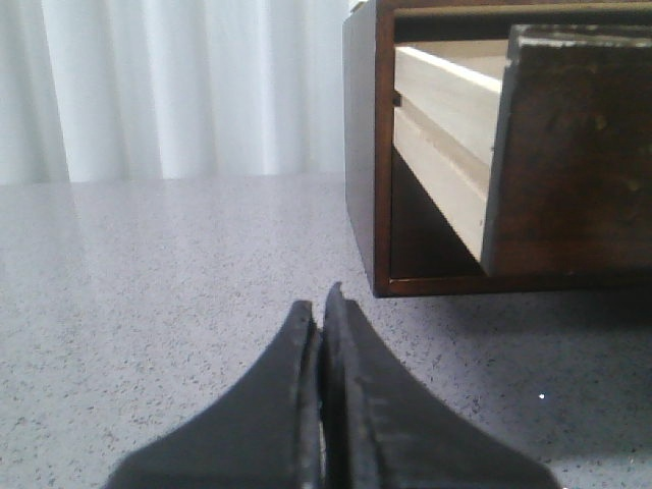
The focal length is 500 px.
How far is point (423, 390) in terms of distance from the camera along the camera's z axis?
0.076 metres

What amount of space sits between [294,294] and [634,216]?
0.261m

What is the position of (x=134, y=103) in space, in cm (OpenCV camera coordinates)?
(-28.9, -17.8, 75.7)

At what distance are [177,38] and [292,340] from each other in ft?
2.386

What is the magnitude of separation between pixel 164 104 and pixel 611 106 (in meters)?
0.707

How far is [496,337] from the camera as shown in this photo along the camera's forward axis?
320mm

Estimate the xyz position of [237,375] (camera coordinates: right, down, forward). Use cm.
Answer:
(-5.2, 8.9, 29.0)

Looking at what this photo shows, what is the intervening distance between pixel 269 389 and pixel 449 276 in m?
0.314

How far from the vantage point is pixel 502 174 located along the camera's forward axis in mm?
160

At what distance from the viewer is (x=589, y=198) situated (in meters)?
0.162

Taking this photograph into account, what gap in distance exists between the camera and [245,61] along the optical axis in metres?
0.747

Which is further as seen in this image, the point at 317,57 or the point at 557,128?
the point at 317,57

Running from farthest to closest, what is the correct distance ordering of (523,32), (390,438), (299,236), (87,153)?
1. (87,153)
2. (299,236)
3. (523,32)
4. (390,438)

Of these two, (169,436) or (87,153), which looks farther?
(87,153)

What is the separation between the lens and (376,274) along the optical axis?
1.216ft

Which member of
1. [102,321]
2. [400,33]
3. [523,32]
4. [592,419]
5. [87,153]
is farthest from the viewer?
[87,153]

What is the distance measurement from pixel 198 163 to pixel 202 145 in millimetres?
31

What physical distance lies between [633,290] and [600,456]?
189 millimetres

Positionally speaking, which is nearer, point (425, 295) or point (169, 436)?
point (169, 436)

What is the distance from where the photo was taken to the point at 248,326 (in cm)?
34.4

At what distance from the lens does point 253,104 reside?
0.770m

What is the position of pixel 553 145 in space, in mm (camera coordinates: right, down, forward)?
(70, -24, 155)

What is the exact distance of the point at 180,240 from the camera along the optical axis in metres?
0.517
